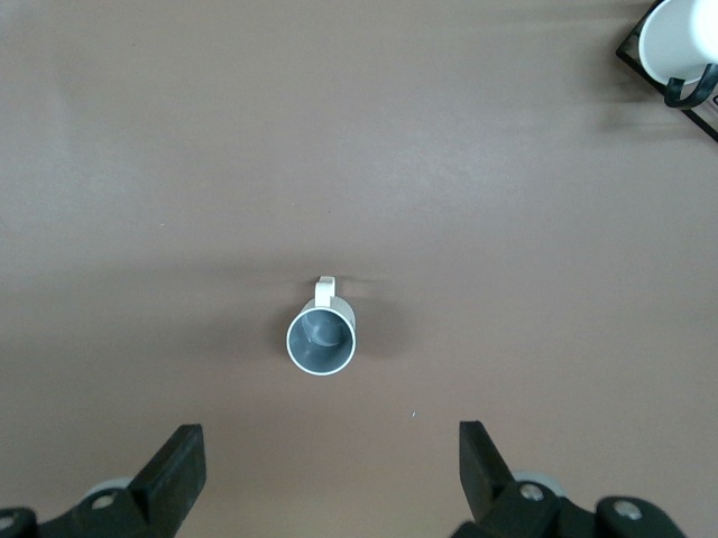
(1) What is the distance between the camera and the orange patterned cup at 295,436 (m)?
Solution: No orange patterned cup in view, so I can't say.
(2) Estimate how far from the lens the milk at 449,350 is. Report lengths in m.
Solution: I don't see any milk in this image.
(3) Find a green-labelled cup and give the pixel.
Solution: The camera can't see the green-labelled cup from here.
(4) At which pixel can you see any cup, and how far away, in m?
Solution: 323,336, 0.599 meters
